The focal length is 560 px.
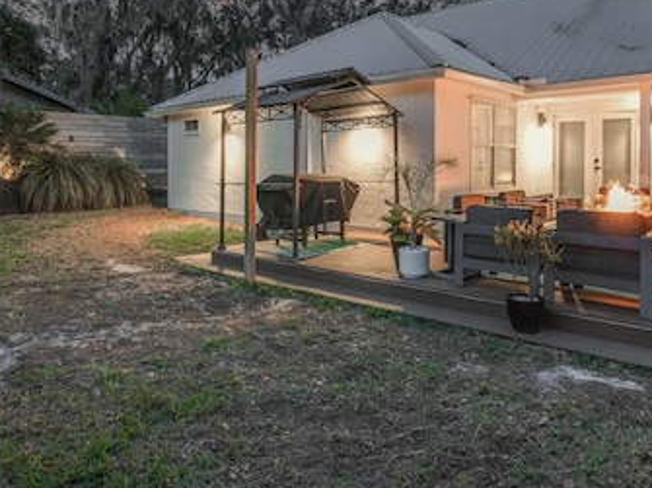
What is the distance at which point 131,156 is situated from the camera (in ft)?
46.8

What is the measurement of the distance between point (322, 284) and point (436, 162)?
9.60ft

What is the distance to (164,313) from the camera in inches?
199

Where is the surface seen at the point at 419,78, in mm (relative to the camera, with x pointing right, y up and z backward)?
(1299, 2322, -7672)

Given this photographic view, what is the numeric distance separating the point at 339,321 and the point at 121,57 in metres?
21.5

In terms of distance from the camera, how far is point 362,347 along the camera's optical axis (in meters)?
4.20

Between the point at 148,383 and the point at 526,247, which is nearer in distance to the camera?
the point at 148,383

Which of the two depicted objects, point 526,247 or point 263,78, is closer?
point 526,247

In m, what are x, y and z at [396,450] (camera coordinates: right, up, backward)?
(0.33, -0.95, -2.77)

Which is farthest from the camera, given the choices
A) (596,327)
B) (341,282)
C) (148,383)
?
(341,282)

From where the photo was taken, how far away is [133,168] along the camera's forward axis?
13370 millimetres

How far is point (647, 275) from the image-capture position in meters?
4.15

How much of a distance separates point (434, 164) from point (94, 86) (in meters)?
18.8

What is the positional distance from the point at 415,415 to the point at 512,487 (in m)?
0.74

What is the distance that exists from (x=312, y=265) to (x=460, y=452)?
372cm

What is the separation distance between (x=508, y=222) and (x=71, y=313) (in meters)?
3.86

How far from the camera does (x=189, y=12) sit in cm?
2184

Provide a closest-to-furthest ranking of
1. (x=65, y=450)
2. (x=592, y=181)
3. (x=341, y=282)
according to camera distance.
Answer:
(x=65, y=450) → (x=341, y=282) → (x=592, y=181)

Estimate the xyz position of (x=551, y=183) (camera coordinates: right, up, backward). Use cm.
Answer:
(388, 107, -967)

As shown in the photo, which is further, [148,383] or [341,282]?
[341,282]

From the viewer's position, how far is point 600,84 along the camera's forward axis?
25.7ft

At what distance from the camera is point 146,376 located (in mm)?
3632

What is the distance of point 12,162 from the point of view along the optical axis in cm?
1170
